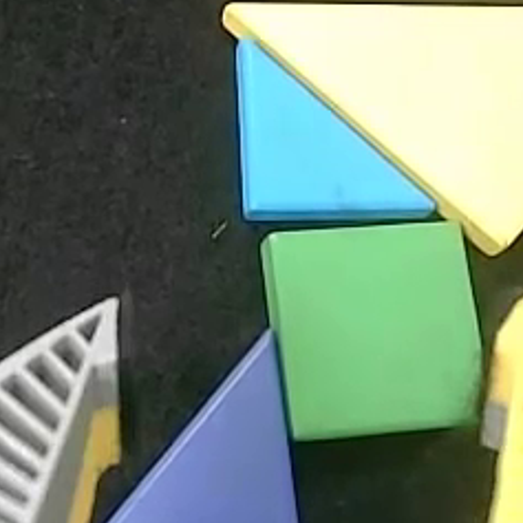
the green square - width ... 0.036 meters
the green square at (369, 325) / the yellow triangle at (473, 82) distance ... 0.052 meters
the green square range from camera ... 0.172 meters
